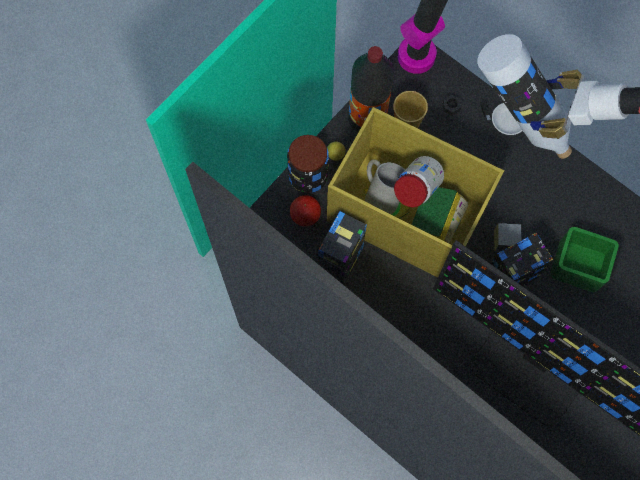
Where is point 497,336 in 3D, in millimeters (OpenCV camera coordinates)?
(381, 207, 2086)

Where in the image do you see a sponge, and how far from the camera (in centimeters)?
(437, 212), 206.0 centimeters

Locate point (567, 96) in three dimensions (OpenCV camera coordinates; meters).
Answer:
(0.824, -0.478, 3.234)

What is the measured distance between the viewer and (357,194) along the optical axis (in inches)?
86.20

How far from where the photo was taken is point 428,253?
79.60 inches

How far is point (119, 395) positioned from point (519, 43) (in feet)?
5.668

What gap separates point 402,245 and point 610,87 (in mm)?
549

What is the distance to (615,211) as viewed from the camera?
2.184 meters

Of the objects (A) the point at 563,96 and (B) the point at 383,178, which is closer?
(B) the point at 383,178

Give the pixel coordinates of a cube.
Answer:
(506, 236)

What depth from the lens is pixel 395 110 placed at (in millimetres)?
2144

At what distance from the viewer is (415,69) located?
7.415 ft

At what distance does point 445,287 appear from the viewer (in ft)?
6.506

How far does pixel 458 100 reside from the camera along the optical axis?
224.1cm

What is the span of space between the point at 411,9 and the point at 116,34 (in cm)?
100.9

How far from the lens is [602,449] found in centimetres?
202.6

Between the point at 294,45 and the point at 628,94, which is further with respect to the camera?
the point at 294,45

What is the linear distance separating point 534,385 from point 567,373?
0.453ft
